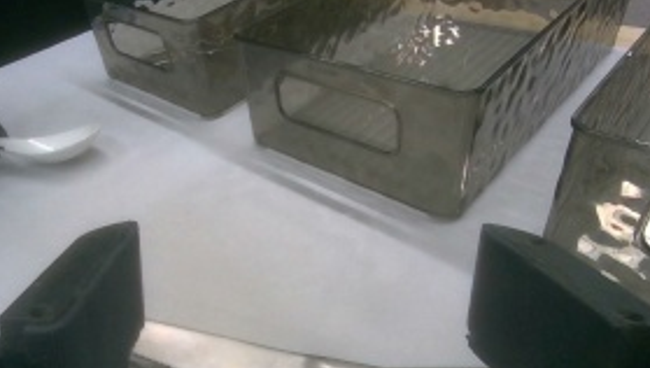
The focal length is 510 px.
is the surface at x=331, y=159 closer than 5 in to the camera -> no
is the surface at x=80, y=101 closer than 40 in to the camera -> yes
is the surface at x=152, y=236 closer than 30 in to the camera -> yes
